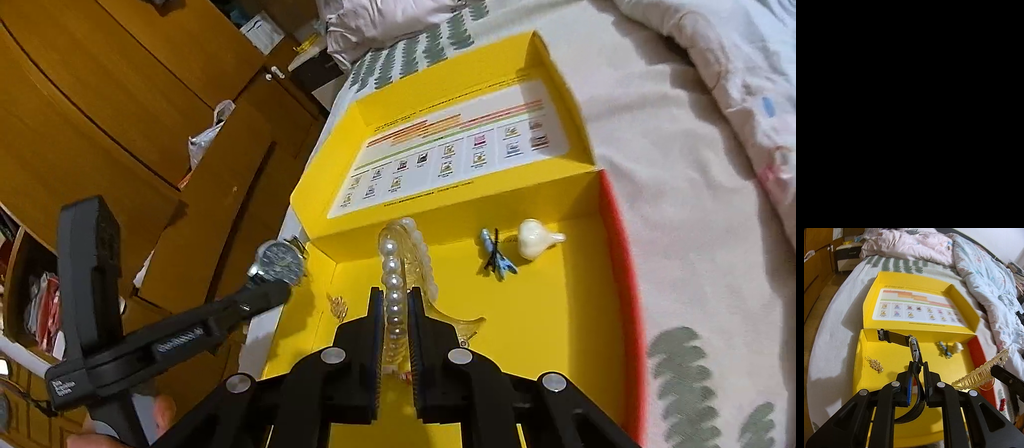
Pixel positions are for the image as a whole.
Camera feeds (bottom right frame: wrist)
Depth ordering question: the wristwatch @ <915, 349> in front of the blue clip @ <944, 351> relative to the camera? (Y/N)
Y
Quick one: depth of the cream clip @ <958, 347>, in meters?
0.271 m
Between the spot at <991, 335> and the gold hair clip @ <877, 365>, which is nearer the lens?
The gold hair clip @ <877, 365>
